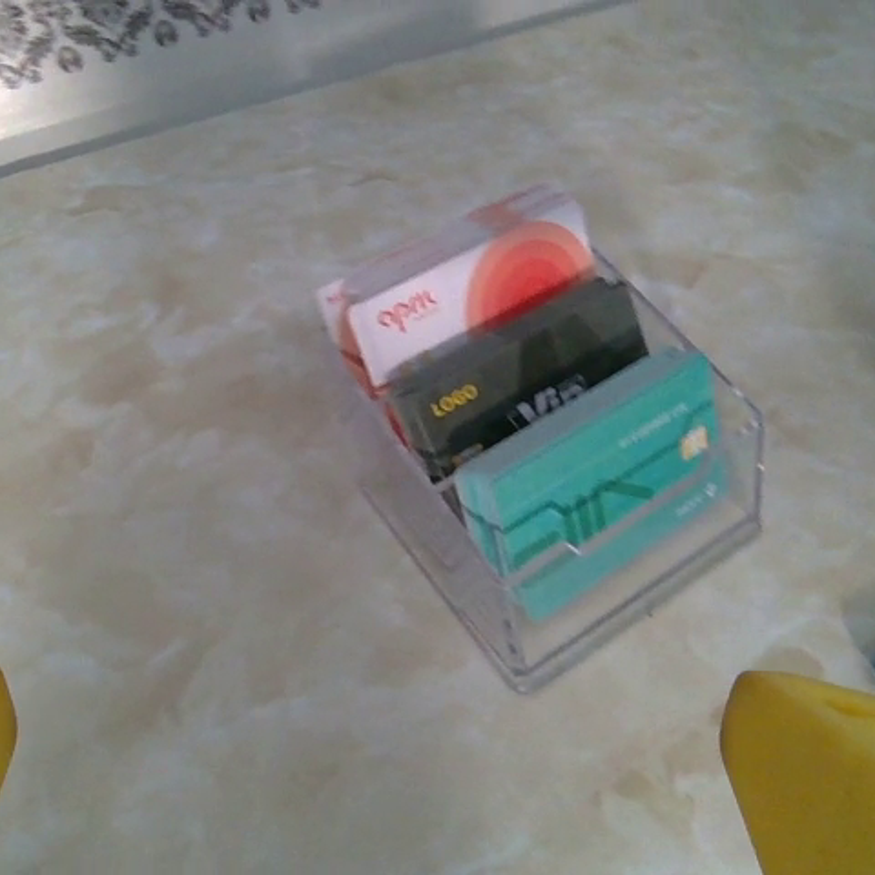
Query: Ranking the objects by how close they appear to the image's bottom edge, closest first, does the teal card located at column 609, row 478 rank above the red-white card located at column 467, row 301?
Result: Yes.
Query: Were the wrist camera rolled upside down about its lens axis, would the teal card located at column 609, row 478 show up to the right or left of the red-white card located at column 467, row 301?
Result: Left.
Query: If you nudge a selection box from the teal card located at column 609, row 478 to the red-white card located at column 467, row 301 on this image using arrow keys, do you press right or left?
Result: Left.
